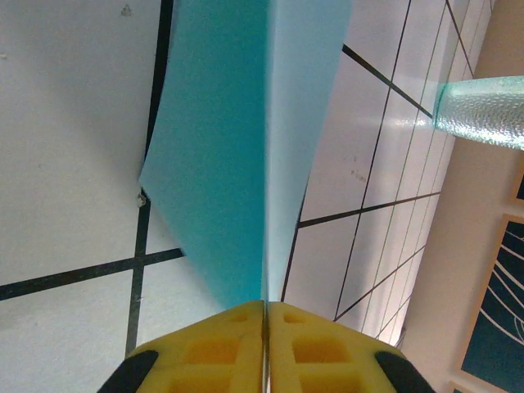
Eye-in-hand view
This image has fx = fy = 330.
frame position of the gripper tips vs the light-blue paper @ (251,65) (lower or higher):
lower
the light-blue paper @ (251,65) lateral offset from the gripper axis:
left 0.5 cm
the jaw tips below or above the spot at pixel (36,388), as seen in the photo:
above
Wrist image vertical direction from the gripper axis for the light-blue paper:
up
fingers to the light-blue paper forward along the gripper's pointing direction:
6.2 cm
